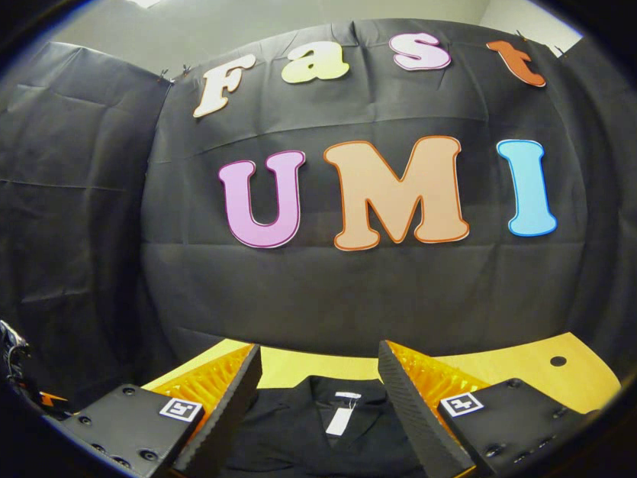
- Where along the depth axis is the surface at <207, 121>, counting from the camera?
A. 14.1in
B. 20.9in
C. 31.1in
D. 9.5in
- C
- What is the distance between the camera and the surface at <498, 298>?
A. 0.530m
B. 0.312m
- A
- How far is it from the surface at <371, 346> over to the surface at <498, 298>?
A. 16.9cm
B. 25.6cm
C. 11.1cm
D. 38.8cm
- D
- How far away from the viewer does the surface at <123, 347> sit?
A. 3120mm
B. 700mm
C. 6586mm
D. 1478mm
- B
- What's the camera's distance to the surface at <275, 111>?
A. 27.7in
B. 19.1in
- A
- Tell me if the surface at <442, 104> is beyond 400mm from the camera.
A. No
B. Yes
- B
